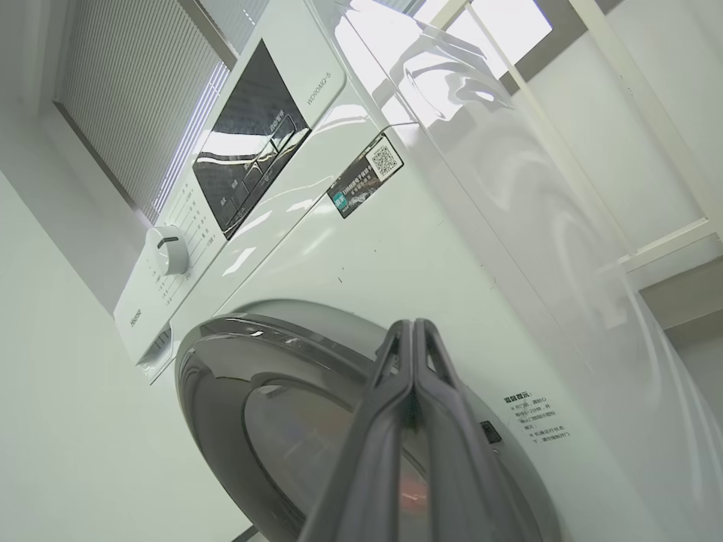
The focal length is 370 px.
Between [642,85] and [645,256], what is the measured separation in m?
0.43

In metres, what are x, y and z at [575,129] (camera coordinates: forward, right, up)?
(0.988, 0.582, 0.391)

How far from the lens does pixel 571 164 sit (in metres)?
1.00

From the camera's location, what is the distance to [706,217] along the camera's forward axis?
0.86m

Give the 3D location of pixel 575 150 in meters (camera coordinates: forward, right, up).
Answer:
(1.001, 0.593, 0.339)

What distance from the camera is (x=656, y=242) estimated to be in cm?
93.9

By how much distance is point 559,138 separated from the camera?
1.00 meters

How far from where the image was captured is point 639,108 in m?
0.89

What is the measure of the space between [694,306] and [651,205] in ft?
0.94

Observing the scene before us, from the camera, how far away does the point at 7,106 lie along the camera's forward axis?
1.53 meters

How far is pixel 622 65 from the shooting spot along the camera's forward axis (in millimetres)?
884

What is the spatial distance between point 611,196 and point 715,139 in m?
0.26

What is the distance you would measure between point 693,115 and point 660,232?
294mm

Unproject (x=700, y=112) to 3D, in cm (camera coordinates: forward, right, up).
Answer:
(83.1, 82.1, 39.1)

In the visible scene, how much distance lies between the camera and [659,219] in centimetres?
93.2

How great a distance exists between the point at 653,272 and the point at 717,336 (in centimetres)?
26.8

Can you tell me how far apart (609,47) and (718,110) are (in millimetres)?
306

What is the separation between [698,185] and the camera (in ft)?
2.80
